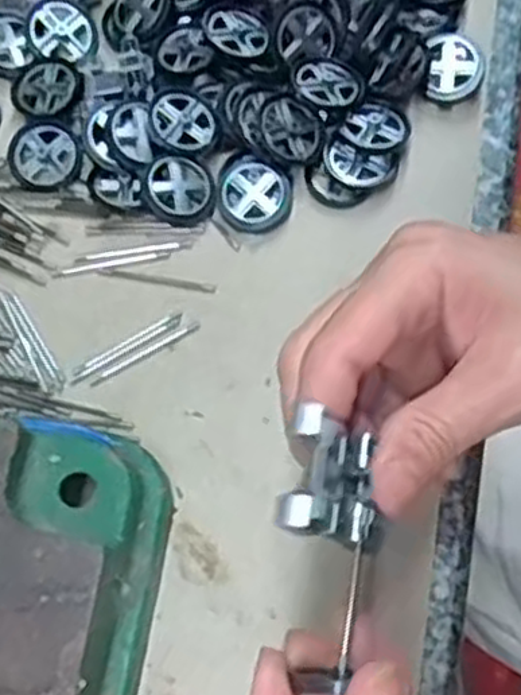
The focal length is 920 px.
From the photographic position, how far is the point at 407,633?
11.58 inches

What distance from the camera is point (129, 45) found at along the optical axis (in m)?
0.38

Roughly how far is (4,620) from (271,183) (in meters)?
0.18

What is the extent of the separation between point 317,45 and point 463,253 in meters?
0.15

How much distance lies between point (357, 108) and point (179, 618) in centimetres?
20.0

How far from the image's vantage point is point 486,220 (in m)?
0.35

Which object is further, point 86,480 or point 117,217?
point 117,217

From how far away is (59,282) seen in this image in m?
0.36

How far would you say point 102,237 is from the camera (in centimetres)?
36.4

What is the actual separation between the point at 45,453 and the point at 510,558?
311 millimetres

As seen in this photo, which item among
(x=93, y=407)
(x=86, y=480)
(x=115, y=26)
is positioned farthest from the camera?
(x=115, y=26)

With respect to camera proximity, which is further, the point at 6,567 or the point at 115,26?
the point at 115,26

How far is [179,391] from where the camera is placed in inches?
13.26

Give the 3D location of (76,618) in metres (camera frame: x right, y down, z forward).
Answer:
(-0.054, 0.080, 0.267)

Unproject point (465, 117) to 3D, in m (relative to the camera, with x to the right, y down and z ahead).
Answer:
(0.080, -0.088, 0.371)

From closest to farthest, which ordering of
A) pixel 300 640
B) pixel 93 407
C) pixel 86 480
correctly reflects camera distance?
pixel 300 640 → pixel 86 480 → pixel 93 407

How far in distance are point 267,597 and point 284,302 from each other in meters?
0.11

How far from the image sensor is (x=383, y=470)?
9.61 inches

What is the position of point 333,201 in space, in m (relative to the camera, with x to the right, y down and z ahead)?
(0.028, -0.055, 0.361)

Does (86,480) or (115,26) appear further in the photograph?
(115,26)

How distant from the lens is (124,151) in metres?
0.36

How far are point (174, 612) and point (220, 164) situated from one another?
0.17m

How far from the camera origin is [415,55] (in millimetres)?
367
